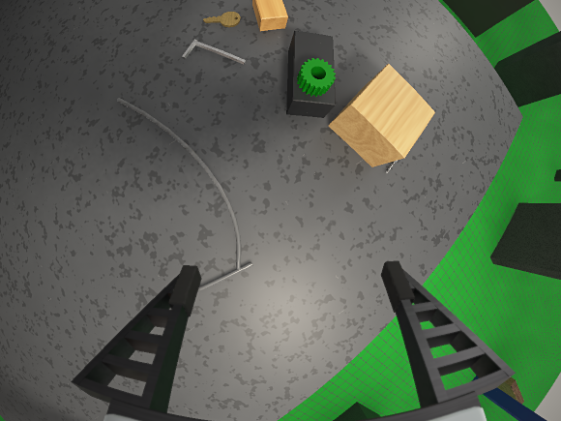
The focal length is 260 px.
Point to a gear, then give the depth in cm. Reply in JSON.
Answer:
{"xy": [317, 72], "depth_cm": 20.2}

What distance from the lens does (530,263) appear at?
86.9cm

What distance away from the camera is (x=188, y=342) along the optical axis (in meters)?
0.238

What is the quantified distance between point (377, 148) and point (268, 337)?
0.214 meters

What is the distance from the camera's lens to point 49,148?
0.697ft

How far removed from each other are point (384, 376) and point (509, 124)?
1300 mm

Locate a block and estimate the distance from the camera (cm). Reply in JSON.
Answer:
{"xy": [269, 10], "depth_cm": 21.7}

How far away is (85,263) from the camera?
22.2 cm

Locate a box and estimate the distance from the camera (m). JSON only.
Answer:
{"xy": [301, 53], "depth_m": 0.208}

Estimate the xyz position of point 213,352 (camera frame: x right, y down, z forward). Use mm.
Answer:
(-72, 150, 242)

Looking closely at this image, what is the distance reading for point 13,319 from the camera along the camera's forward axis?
0.667ft

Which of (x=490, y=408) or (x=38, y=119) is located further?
(x=490, y=408)

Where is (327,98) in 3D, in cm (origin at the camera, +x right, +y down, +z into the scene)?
(4.1, -9.8, 21.2)

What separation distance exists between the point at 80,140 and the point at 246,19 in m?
0.226

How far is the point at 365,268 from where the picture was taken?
260 millimetres

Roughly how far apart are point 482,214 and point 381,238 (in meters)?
1.344

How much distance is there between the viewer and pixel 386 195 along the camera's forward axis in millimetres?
261

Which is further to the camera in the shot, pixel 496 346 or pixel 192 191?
pixel 496 346

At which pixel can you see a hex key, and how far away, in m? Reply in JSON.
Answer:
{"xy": [212, 49], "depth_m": 0.230}

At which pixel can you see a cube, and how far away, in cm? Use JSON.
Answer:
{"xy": [383, 118], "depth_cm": 19.3}

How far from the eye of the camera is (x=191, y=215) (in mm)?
237
